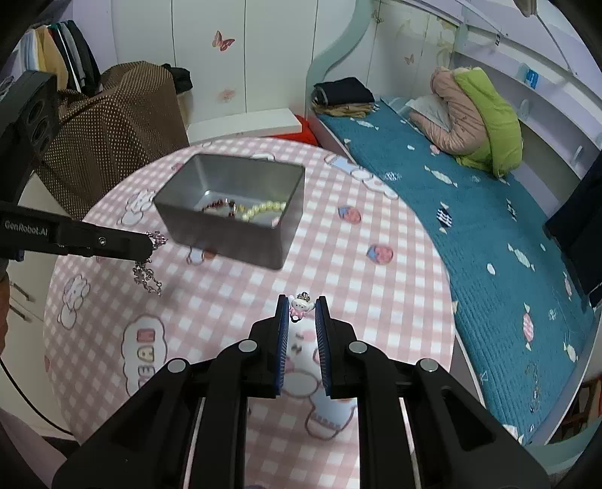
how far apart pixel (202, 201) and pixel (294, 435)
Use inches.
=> 11.4
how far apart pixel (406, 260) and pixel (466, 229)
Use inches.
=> 24.8
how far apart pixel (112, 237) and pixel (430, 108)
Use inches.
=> 57.2
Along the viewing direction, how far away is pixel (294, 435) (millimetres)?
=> 141
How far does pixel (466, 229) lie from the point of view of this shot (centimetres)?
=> 66.6
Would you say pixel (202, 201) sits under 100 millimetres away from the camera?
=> no
